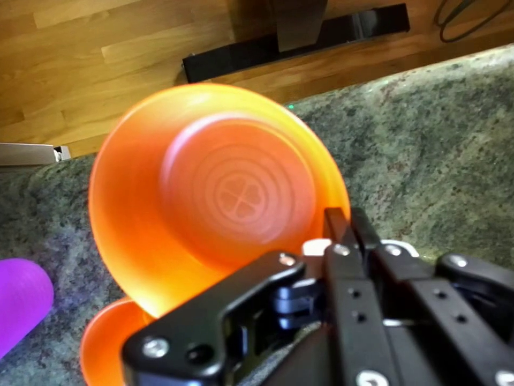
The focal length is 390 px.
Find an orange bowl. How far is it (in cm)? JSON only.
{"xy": [217, 183], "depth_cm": 20.7}
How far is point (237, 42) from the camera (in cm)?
118.6
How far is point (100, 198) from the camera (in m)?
0.18
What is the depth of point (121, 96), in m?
1.22
